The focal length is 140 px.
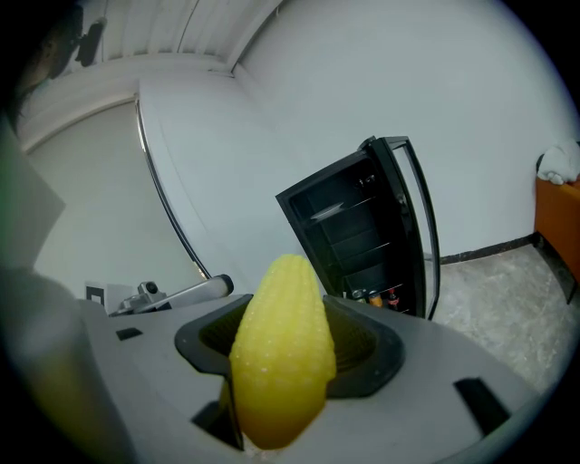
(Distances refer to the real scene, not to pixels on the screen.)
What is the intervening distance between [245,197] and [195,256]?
0.517m

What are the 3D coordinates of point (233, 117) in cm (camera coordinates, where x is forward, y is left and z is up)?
(90.5, 47.2, 92.7)

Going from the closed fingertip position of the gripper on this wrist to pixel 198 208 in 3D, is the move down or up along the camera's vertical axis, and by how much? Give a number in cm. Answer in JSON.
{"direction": "up", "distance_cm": 16.1}

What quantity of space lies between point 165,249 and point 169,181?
424 mm

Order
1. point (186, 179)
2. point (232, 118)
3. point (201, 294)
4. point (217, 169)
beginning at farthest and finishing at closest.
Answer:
point (232, 118)
point (217, 169)
point (186, 179)
point (201, 294)

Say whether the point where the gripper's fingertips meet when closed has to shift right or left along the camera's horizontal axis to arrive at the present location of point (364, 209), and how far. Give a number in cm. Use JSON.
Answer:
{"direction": "right", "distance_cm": 41.8}

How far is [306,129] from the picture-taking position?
38.80 inches

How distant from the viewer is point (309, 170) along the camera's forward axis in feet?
3.709

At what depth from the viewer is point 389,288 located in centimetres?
59.1

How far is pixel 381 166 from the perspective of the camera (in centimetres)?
34.8

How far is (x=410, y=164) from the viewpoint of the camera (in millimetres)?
481

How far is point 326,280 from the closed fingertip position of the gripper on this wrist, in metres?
0.504

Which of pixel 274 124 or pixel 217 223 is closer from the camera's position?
pixel 217 223

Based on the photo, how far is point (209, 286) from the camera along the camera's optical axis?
4.86 inches

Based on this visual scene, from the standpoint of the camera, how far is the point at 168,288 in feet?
2.097

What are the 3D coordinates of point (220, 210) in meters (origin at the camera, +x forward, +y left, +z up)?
(0.736, 0.400, 0.105)

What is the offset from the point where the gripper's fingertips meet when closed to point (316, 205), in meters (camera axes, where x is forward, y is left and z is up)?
(0.583, -0.142, 0.175)

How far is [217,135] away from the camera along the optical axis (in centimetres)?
79.2

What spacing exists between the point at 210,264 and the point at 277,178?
2.548ft

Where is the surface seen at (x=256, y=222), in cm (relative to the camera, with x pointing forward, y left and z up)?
(86.9, 21.5, 4.2)

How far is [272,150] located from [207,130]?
534 millimetres

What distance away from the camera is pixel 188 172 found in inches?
25.36

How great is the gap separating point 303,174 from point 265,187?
0.403 metres

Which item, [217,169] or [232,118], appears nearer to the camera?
[217,169]

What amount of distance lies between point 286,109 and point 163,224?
132.5 centimetres

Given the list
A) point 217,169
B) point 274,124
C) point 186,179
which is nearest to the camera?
point 186,179

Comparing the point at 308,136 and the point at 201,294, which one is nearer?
the point at 201,294
